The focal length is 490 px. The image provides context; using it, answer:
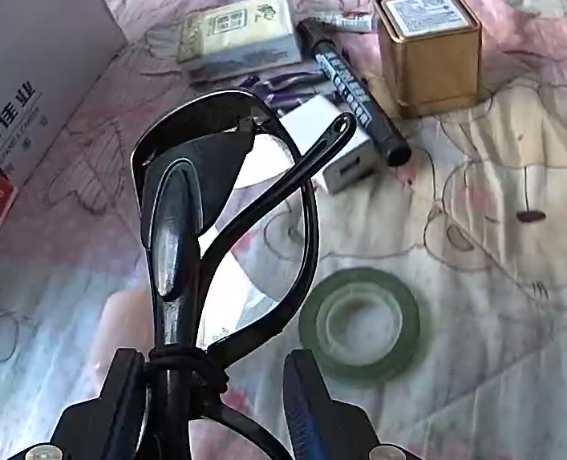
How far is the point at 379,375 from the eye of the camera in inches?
7.24

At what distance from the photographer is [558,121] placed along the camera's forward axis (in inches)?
9.09

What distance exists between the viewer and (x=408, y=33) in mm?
221

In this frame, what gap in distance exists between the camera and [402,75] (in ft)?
0.781

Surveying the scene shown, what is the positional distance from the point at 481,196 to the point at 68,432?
198 millimetres

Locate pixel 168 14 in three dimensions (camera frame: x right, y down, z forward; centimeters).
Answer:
(-9.0, -17.8, 37.1)

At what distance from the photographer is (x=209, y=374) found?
4.37 inches

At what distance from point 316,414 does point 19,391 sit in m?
0.183

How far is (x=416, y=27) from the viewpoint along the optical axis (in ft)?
0.731

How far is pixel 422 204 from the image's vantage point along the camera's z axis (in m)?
0.222

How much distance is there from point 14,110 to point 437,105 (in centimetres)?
25.2

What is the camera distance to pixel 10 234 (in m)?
0.271

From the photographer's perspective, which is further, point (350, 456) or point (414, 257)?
point (414, 257)

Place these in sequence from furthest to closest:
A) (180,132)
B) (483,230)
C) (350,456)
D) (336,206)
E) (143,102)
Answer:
(143,102)
(336,206)
(483,230)
(180,132)
(350,456)

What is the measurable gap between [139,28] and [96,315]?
25.5cm

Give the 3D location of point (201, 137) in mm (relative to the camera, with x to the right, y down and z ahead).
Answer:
(-23, -26, 137)

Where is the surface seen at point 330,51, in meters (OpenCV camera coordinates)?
(0.030, -0.103, 0.273)

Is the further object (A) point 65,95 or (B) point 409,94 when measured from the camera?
(A) point 65,95

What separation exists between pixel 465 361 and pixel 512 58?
185mm

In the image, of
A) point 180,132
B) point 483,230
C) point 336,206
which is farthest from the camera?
point 336,206

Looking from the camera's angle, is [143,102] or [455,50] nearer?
[455,50]

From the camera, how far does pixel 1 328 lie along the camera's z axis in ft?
0.763

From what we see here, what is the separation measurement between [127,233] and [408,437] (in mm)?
170
